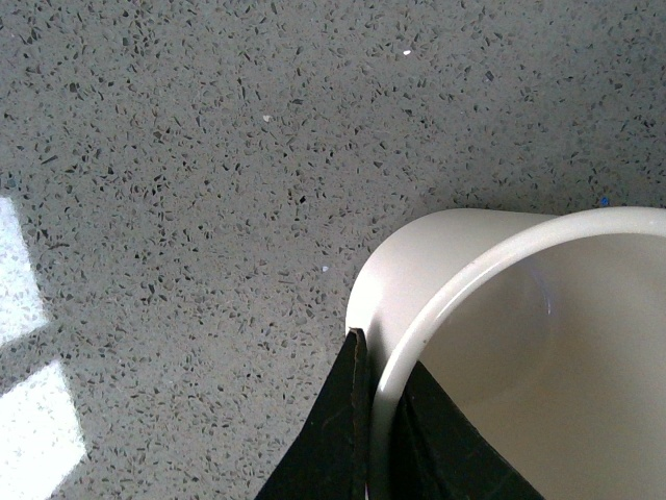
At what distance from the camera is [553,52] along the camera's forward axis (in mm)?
160

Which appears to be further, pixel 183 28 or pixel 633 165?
pixel 633 165

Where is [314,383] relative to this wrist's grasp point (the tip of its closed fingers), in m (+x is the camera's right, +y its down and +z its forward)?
(-0.016, 0.029, 0.064)

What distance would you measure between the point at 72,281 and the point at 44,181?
0.122ft

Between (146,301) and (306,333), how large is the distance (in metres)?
0.062

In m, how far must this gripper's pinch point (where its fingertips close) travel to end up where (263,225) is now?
0.073

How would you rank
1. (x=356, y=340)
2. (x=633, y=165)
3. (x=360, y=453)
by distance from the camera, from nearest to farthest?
(x=360, y=453), (x=356, y=340), (x=633, y=165)

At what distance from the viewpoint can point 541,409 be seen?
0.147 metres

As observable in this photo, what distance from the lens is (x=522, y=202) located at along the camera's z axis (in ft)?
0.541

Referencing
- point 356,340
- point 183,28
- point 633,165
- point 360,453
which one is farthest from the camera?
point 633,165

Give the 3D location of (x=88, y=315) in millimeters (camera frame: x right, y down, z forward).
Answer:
(-91, 22, 154)

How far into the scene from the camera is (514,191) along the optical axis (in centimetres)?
16.4

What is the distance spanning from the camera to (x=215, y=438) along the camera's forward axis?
0.164 m

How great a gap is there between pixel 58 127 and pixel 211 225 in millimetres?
64

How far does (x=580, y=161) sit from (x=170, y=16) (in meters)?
0.165

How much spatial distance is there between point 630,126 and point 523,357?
10.2 centimetres

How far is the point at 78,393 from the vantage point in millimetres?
157

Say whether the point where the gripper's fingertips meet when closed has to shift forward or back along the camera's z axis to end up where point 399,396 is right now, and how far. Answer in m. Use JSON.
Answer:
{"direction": "back", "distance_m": 0.027}

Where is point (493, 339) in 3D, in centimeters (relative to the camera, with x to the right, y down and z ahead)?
(6.4, 3.3, 16.4)

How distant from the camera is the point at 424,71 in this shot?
6.13 inches

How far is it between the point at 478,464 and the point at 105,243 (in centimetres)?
14.4

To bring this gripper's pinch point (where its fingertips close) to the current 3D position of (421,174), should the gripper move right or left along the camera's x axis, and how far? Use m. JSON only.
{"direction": "right", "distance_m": 0.026}

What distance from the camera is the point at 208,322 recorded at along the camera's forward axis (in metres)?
0.159

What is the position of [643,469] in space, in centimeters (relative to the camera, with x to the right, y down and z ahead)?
(8.4, 5.7, 11.1)

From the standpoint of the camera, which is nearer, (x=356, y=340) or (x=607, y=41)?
(x=356, y=340)

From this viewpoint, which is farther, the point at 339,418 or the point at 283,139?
the point at 283,139

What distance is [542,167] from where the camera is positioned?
0.164 m
